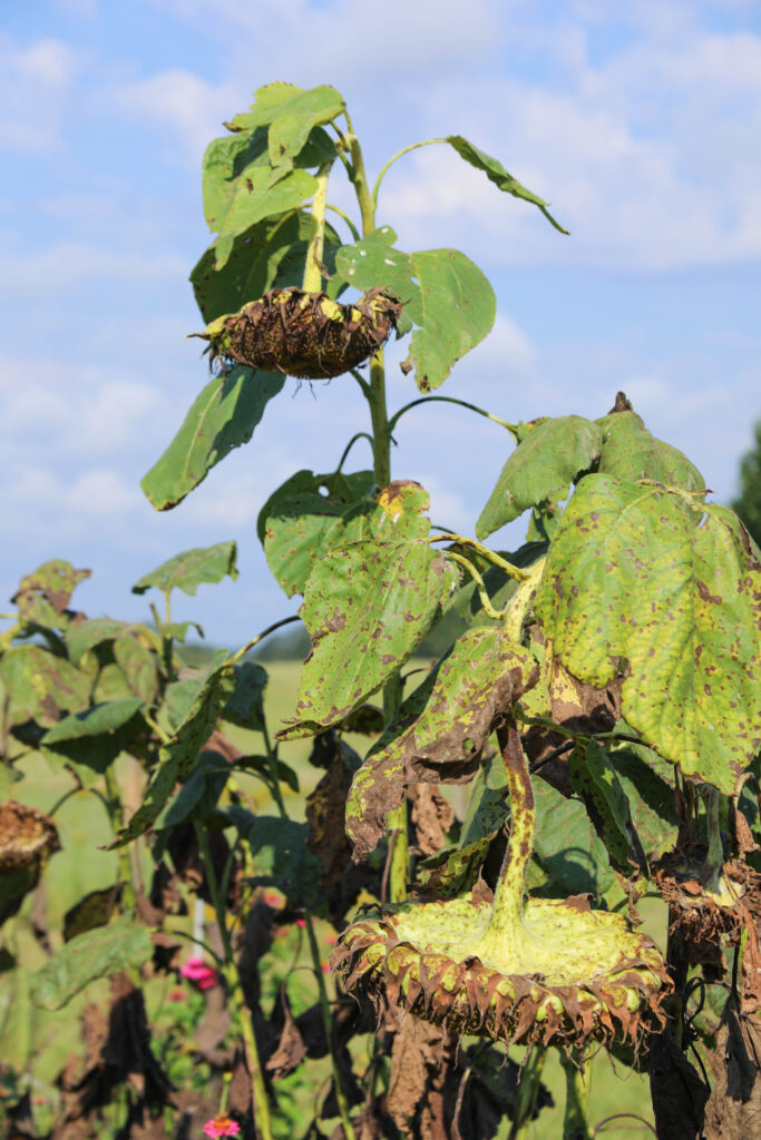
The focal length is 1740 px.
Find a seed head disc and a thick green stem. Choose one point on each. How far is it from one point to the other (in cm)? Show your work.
Seed head disc: pixel (497, 991), depth ≈ 96.5 cm
Thick green stem: pixel (381, 479), depth ≈ 156.5 cm
Offset across the image ≈ 32.2 cm
Depth offset = 156.5 - 96.5 = 60.0 cm
Total distance = √(offset across the image² + depth offset²) = √(32.2² + 60.0²) = 68.1 cm
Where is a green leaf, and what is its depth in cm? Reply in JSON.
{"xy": [439, 727], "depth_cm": 103.8}
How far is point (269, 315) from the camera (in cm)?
128.5
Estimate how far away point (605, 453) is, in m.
1.34
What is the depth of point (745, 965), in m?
1.17
